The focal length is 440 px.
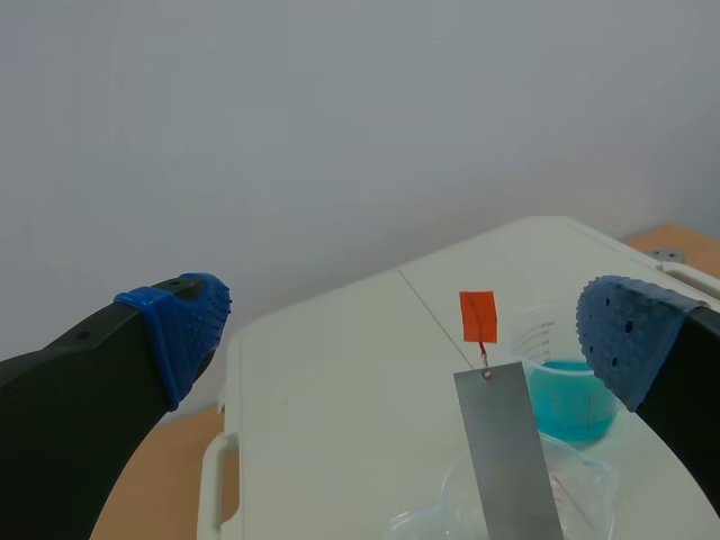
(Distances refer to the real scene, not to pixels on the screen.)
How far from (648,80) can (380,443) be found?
761 millimetres

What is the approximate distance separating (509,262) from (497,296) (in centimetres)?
7.4

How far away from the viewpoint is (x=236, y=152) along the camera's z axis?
26.83 inches

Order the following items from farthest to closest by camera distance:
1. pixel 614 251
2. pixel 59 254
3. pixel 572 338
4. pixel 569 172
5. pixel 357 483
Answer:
pixel 569 172 → pixel 59 254 → pixel 614 251 → pixel 572 338 → pixel 357 483

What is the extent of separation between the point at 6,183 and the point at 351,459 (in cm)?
62.5

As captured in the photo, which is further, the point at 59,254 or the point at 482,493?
the point at 59,254

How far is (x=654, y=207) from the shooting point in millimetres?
874

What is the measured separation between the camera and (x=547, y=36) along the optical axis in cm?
67.2

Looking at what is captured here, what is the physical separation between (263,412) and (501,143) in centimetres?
57.5

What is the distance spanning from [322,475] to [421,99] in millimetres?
560

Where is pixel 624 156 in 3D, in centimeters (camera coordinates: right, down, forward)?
(48.1, -22.6, 80.6)

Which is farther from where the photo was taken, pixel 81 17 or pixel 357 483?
pixel 81 17

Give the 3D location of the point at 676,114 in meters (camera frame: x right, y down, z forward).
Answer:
(0.562, -0.297, 0.784)

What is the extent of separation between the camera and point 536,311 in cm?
39.0

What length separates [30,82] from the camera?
1.901ft

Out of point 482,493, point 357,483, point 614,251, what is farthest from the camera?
point 614,251

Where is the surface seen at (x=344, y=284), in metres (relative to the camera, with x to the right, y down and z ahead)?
(-0.027, 0.007, 0.652)

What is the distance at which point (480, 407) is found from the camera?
27.2 cm

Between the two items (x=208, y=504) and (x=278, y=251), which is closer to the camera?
(x=208, y=504)

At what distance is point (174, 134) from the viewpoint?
0.651m

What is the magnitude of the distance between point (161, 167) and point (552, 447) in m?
0.632

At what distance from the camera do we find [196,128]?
2.147ft

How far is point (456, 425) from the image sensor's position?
0.390 metres
